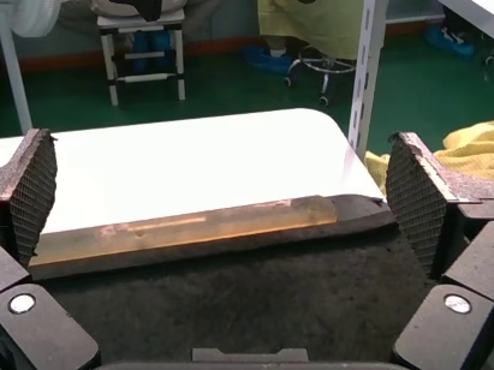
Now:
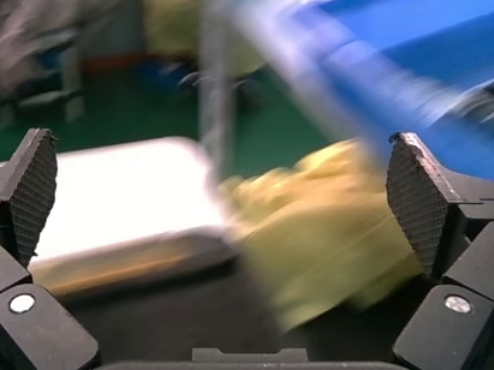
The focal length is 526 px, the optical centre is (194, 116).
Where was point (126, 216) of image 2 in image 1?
[270, 177]
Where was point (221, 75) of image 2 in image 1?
[375, 37]
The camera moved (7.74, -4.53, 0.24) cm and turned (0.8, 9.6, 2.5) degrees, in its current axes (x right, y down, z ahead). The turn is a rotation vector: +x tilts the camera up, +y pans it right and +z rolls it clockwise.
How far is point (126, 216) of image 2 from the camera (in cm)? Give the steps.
Match in image 1: (270, 177)
Lens distortion: small
Without the rotation = (270, 177) rotated by (-0.8, -9.6, -2.5) degrees = (184, 182)
Disparity in x = 184 - 126 = 58 px
Pixels from centre = 184 - 194 = -10 px
Depth = (focal length * move right - pixels from centre * move ahead) / disparity = (526 * 7.74 - (-10) * 0.24) / 58 = (4071.24 - (-2.4)) / 58 = 4073.64 / 58 = 70.2 cm
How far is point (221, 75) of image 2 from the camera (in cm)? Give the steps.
Match in image 1: (375, 37)
Lens distortion: small
Without the rotation = (375, 37) rotated by (-0.8, -9.6, -2.5) degrees = (277, 42)
Disparity in x = 277 - 221 = 56 px
Pixels from centre = 277 - 194 = 83 px
Depth = (focal length * move right - pixels from centre * move ahead) / disparity = (526 * 7.74 - 83 * 0.24) / 56 = (4071.24 - 19.92) / 56 = 4051.32 / 56 = 72.3 cm
